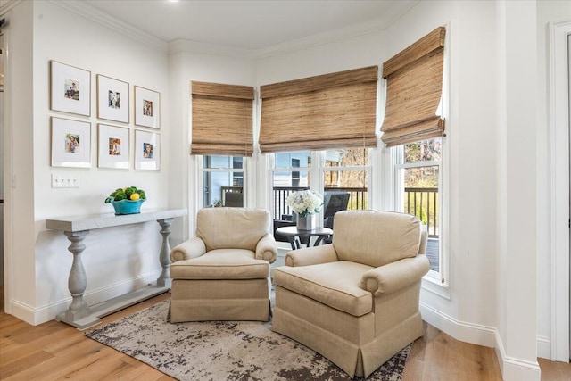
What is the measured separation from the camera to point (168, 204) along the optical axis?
12.2 ft

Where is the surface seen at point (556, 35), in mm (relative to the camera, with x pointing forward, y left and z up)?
(2006, -1746, 1001)

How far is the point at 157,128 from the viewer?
11.8 feet

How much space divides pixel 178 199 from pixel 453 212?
9.32ft

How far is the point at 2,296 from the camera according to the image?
10.3 feet

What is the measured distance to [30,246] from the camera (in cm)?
255

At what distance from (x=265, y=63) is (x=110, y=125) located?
1.88 m

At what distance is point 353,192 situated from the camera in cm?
340

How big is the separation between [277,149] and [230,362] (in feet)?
7.55

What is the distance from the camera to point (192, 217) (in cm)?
368

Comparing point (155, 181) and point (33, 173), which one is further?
point (155, 181)

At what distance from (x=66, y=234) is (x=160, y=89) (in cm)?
192

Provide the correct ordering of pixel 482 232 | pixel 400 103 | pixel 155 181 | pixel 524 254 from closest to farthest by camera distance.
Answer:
pixel 524 254, pixel 482 232, pixel 400 103, pixel 155 181

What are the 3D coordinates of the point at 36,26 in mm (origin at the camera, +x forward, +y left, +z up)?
(2518, 2018, 1328)

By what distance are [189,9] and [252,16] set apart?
0.58m

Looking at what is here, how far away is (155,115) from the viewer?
11.7 ft

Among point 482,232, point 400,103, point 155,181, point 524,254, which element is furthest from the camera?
point 155,181

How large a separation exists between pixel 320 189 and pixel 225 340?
1901 mm

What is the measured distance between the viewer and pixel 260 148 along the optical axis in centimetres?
376

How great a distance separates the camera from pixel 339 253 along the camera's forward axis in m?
2.67

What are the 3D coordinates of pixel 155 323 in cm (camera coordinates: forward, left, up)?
(254, 106, -108)

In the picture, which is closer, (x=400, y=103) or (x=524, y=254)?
(x=524, y=254)
